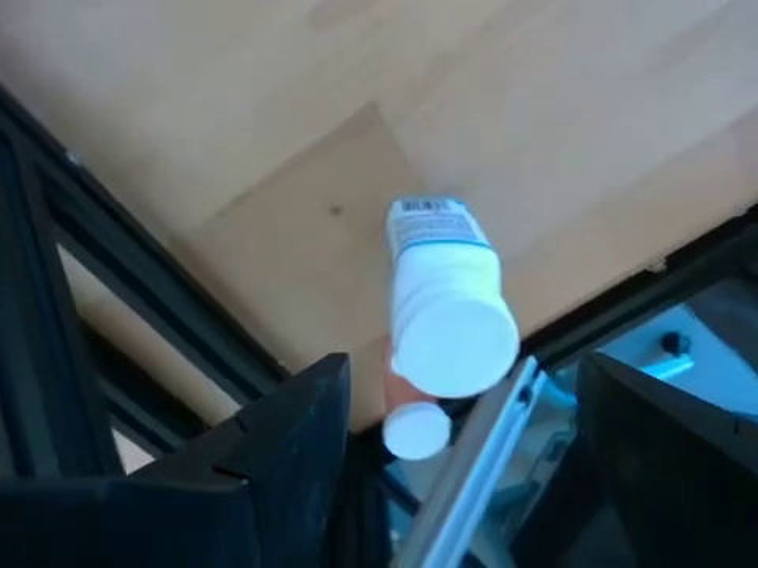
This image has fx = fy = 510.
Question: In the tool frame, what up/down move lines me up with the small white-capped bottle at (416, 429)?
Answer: The gripper should go 7.0cm down.

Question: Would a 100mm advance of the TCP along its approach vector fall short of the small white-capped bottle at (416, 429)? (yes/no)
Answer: no

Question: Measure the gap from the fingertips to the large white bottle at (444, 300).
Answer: It's 5.1cm.

